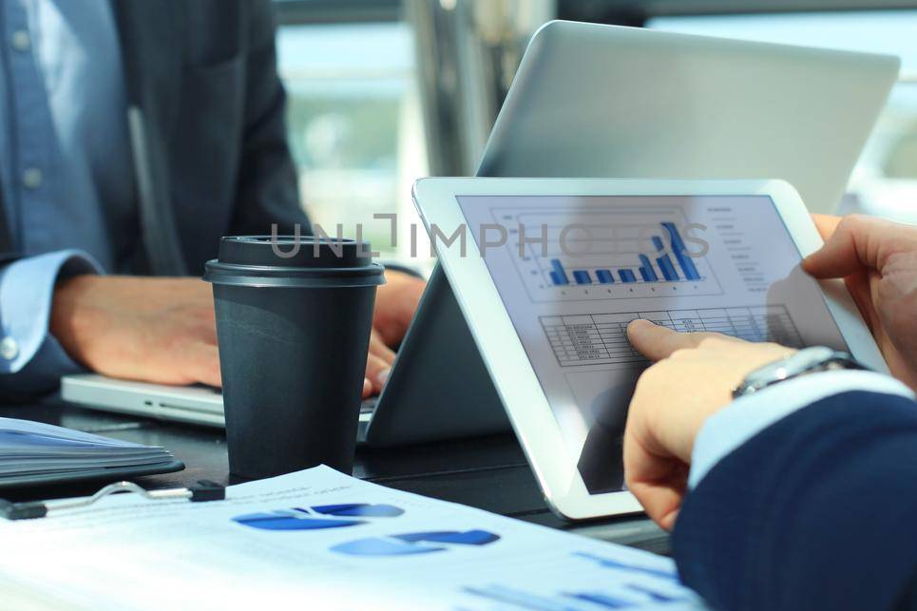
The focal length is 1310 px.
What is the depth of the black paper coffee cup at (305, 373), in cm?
66.8
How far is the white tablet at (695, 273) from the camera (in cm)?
71.2
